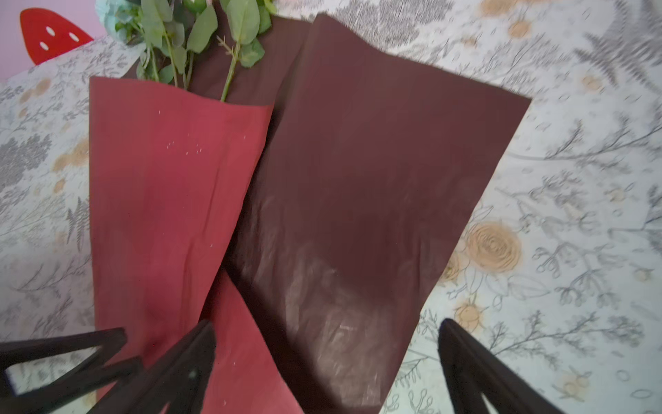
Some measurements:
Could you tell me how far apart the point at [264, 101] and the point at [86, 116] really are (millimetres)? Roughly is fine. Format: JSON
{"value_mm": 319}

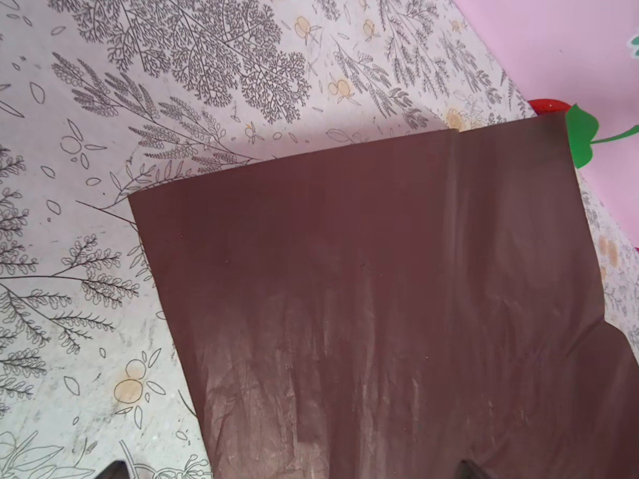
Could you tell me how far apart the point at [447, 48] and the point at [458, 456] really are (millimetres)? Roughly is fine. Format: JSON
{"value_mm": 352}

